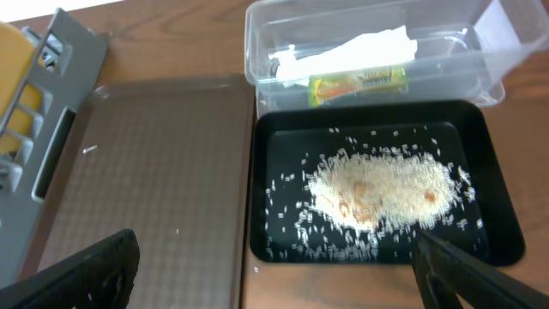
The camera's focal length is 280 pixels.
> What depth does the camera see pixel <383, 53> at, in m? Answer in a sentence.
The depth of pixel <383, 53> is 0.392 meters.
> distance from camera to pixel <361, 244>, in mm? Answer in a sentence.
The distance between the lens and pixel <361, 244> is 322 millimeters.
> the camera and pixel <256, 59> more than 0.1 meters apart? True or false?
true
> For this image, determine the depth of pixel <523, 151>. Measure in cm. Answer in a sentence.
Along the camera's viewing axis, pixel <523, 151> is 33.3 centimeters out.
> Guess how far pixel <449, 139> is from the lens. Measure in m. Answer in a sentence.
The estimated depth of pixel <449, 139> from the camera is 0.351 meters.
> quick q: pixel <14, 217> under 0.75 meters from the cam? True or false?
true
